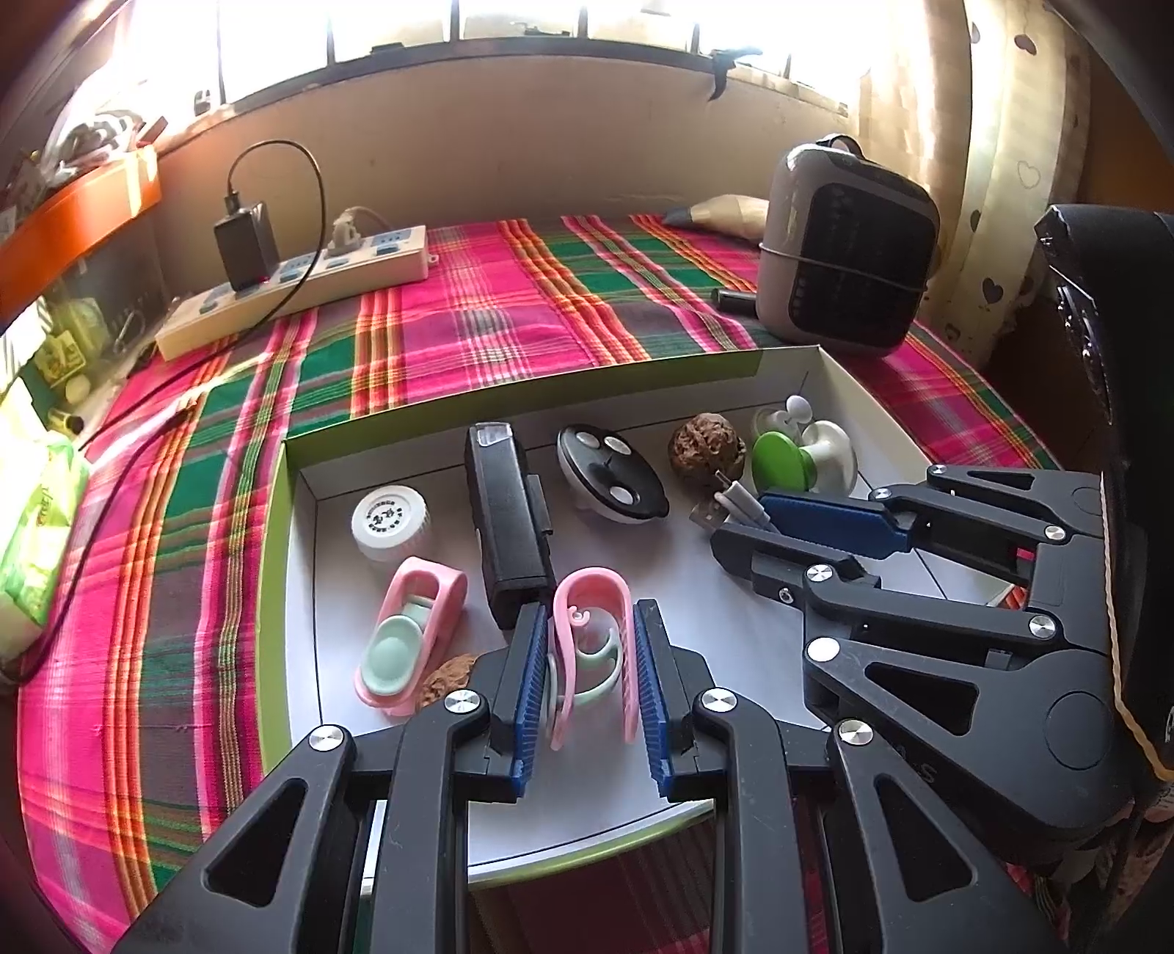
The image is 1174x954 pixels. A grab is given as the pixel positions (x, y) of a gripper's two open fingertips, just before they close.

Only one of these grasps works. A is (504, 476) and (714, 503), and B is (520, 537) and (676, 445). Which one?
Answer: B

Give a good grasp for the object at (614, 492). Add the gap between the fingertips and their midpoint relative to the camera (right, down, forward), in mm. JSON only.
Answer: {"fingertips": [[536, 544], [665, 445]], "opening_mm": 70, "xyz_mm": [8, -4, 165]}

